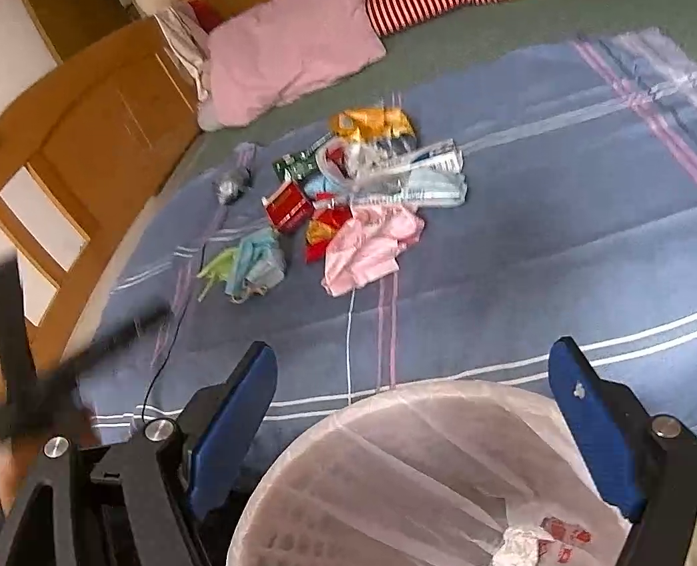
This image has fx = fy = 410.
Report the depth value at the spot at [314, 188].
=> It's roughly 54.6 cm from the lens.
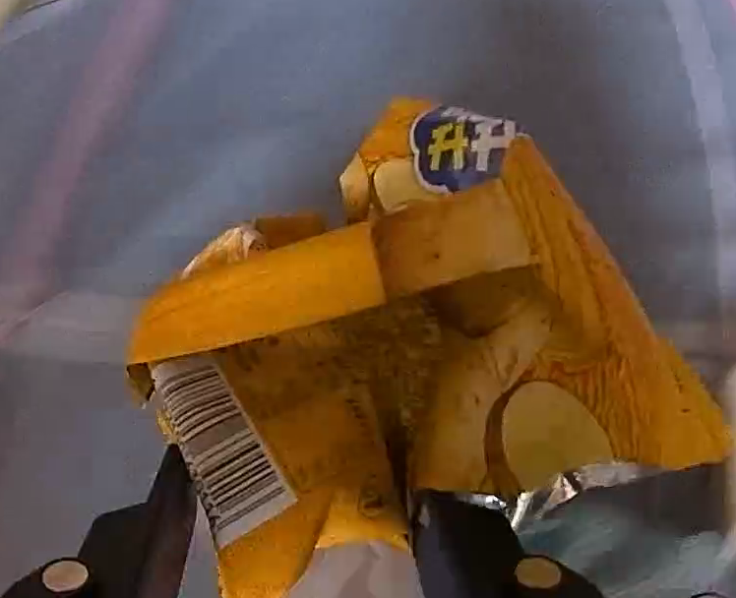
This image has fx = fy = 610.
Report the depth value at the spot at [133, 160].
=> It's roughly 28.2 cm from the lens.
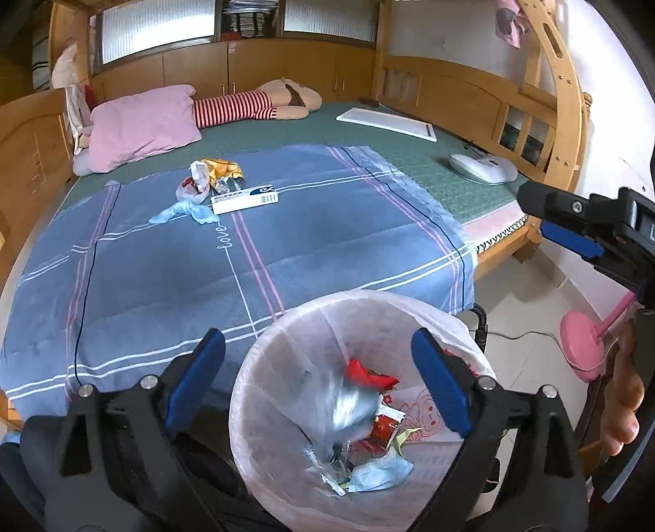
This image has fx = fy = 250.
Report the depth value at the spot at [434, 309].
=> It's roughly 28.3 cm from the lens.
